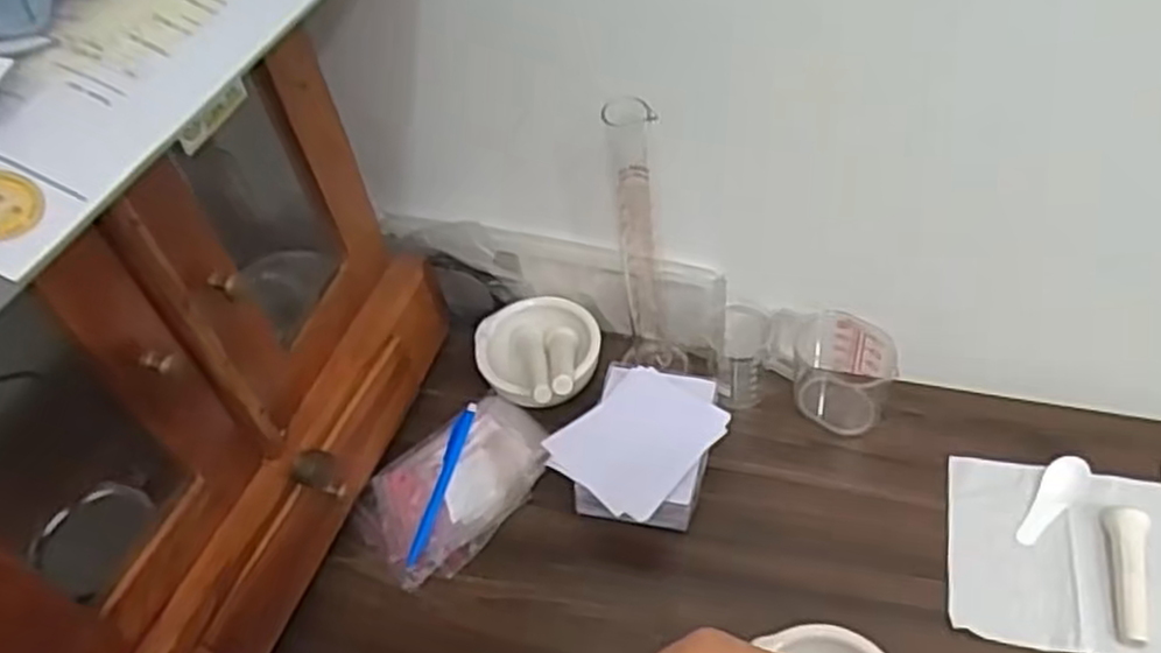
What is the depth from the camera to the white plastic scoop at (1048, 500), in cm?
63.7
